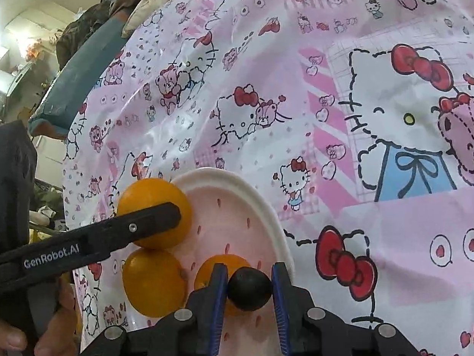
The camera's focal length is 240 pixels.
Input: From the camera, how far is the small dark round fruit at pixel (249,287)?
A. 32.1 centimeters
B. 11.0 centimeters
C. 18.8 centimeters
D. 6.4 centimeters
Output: B. 11.0 centimeters
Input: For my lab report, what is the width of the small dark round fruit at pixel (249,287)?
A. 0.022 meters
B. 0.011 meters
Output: A. 0.022 meters
